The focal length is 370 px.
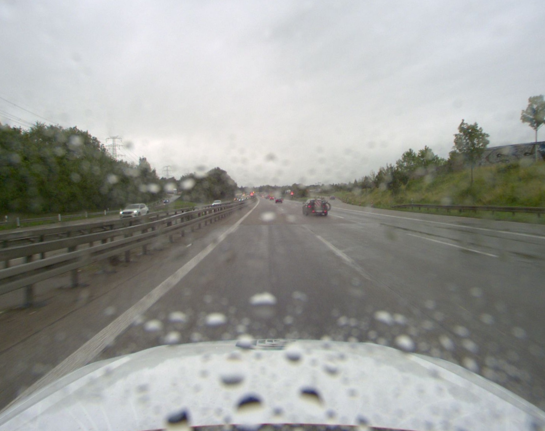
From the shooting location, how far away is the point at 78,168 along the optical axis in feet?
232

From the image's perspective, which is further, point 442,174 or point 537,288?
point 442,174

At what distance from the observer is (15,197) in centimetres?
4349

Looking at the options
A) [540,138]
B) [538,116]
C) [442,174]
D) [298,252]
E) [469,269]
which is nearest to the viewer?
[469,269]

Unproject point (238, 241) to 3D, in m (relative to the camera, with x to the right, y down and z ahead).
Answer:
(-1.19, 0.86, 12.75)

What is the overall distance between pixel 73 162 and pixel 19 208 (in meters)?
27.5

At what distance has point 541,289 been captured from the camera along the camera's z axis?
5.85 metres

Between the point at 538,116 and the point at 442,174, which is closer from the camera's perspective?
the point at 538,116

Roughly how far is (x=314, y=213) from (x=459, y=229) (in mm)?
14668

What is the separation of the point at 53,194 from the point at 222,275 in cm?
5576

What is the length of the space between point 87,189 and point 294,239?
67.4 meters

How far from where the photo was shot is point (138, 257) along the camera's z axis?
32.0ft

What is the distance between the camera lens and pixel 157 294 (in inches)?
230

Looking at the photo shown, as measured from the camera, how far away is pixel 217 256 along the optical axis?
944 cm

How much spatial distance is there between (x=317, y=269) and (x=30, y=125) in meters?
83.5

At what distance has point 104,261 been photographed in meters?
8.25

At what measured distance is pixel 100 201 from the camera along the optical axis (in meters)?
76.6

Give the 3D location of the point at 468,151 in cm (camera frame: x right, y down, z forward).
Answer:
(1615, -527, 3094)

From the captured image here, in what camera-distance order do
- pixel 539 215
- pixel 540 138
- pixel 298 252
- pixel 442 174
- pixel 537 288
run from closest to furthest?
pixel 537 288
pixel 298 252
pixel 539 215
pixel 540 138
pixel 442 174

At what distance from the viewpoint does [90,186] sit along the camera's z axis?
70813mm

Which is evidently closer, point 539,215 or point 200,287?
point 200,287

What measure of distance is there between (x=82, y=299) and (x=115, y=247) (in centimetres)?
254

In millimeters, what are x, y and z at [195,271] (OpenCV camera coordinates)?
(-1630, 1136, 7694)
